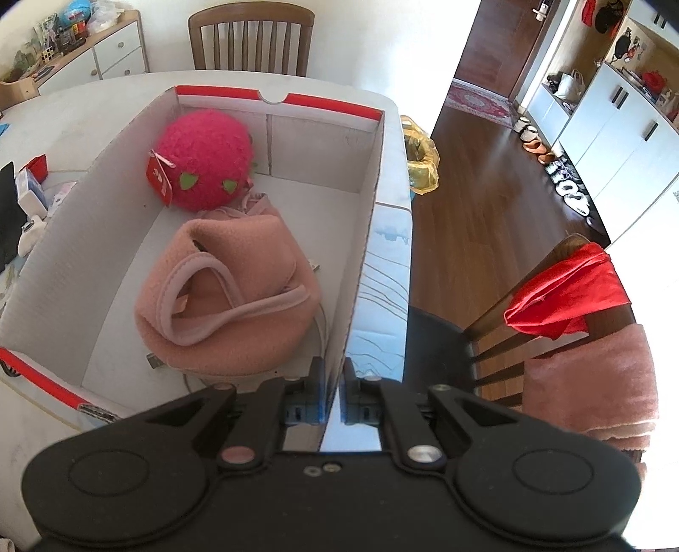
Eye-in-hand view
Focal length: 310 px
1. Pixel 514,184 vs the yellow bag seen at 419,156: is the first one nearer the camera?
no
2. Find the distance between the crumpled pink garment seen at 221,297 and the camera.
around 0.18m
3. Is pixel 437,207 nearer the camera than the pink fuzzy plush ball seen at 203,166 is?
no
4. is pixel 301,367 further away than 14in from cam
no
